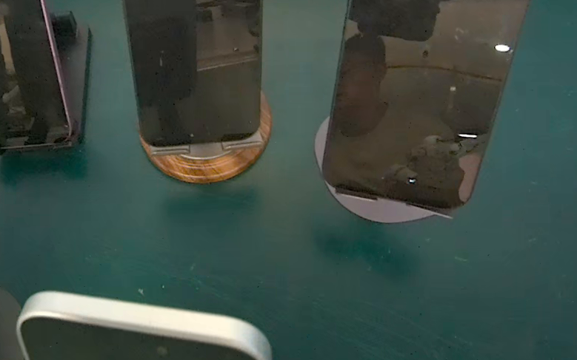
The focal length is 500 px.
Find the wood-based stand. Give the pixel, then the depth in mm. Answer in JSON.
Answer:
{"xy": [209, 169], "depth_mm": 331}

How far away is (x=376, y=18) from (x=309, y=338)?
0.161 metres

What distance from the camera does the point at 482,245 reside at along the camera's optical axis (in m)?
0.333

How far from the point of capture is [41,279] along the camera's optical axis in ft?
0.957

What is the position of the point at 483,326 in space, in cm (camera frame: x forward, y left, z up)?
(31.1, -9.3, -6.9)

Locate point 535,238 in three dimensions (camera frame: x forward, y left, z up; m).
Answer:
(0.338, -0.127, -0.028)

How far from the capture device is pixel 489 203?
0.345 meters

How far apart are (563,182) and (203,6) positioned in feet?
0.765

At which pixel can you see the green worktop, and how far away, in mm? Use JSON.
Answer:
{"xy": [412, 345], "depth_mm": 302}

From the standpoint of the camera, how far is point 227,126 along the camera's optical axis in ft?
0.991

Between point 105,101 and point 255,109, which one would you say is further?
point 105,101

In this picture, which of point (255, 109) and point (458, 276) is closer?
point (255, 109)

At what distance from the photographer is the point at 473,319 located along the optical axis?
0.312 m

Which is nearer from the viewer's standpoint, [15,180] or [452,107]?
[452,107]

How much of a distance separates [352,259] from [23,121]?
226 mm

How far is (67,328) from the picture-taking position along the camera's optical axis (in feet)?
0.421

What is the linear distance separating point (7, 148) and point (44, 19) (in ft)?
0.317

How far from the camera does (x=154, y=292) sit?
0.978 feet

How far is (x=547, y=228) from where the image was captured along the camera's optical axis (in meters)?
0.341
